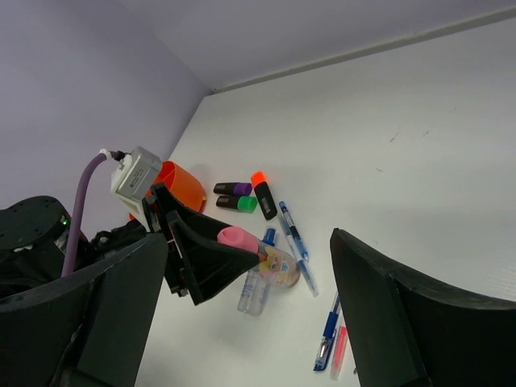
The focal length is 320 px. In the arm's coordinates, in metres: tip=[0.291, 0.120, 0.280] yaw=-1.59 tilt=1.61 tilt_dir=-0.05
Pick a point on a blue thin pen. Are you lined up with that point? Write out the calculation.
Blue thin pen: at (284, 209)
Going straight down, the gripper lands at: (418, 359)
Gap right in the image ≈ -0.125 m
Gap up in the image ≈ 0.239 m
Image right, in the arm's axes = (cos(yaw), sin(yaw)) = (cos(-1.59), sin(-1.59)) = (-0.019, -1.000)
Image up, in the arm's axes = (-sin(yaw), cos(yaw)) = (1.000, -0.019)
Move = gap right × image right + gap up × image up = -0.125 × (-0.019, -1.000) + 0.239 × (1.000, -0.019) = (0.241, 0.120) m
New position = tip + move = (0.291, 0.120) + (0.241, 0.120) = (0.532, 0.240) m
Distance to move = √(0.241² + 0.120²) = 0.269 m
Lined up (within 0.02 m)? 0.269 ≥ 0.02, so no
